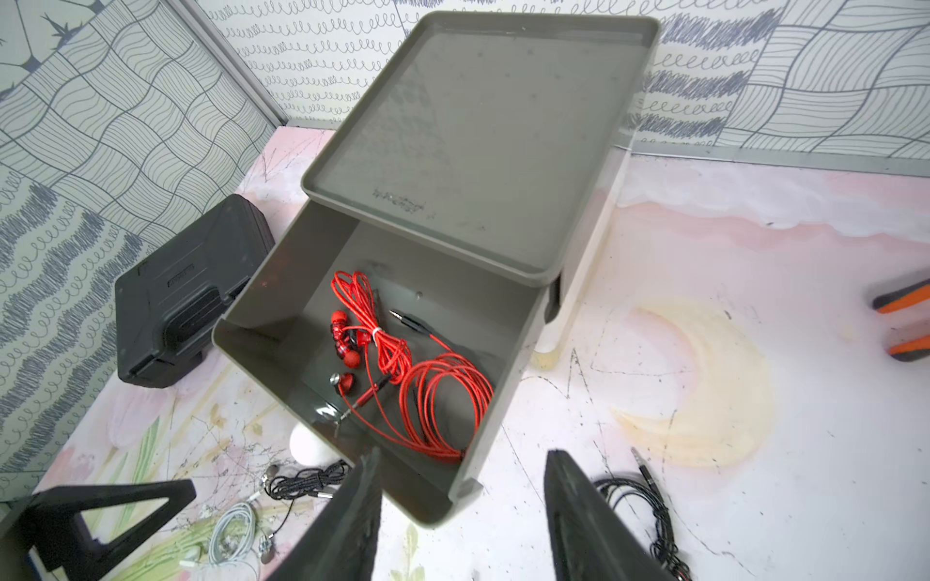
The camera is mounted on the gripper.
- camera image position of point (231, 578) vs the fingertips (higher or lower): lower
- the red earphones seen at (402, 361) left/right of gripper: left
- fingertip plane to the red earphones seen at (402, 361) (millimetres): 115
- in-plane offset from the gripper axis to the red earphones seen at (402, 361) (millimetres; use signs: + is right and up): -42, -57
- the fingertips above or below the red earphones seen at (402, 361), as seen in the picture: below
